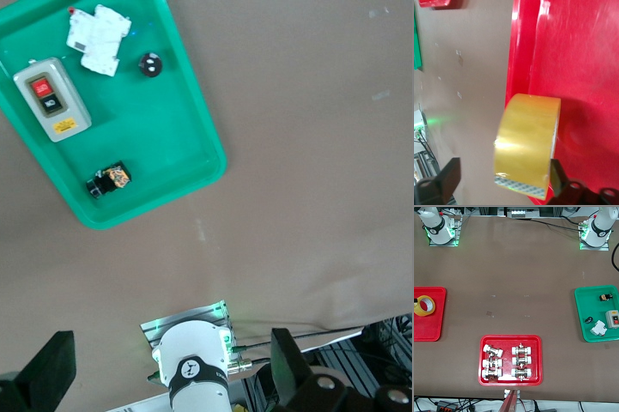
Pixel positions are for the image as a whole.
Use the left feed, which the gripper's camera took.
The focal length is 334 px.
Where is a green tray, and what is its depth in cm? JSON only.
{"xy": [202, 171], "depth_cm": 55.9}
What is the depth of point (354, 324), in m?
0.842
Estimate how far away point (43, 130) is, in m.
0.492
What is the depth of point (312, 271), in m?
0.728
